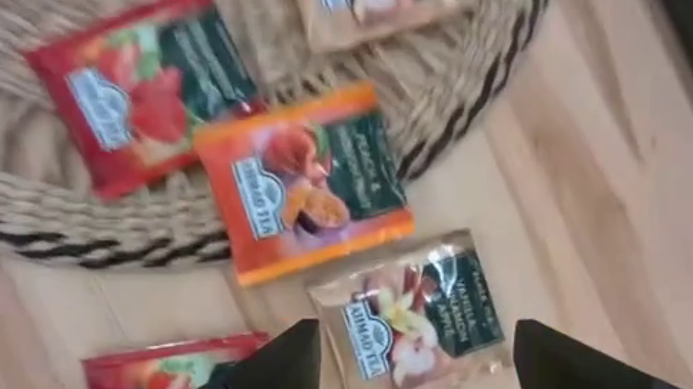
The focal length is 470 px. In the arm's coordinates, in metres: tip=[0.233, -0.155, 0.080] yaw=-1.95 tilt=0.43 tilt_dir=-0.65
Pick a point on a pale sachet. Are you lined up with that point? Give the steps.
Pale sachet: pixel (408, 323)
Spot straight below the gripper: (372, 308)
Error right in the picture ≈ 0.016 m
Error up in the picture ≈ -0.007 m
Picture right, in the arm's axes = (cos(yaw), sin(yaw)) = (cos(-1.95), sin(-1.95)) = (-0.370, -0.929)
Picture up, in the arm's axes = (-sin(yaw), cos(yaw)) = (0.929, -0.370)
Move = error right × picture right + error up × picture up = 0.016 × (-0.370, -0.929) + (-0.007) × (0.929, -0.370) = (-0.012, -0.012) m
Target = tip + move = (0.233, -0.155) + (-0.012, -0.012) = (0.221, -0.167) m
Distance to move = √((-0.012)² + (-0.012)²) = 0.017 m
Lined up (within 0.02 m)? 0.017 < 0.02, so yes
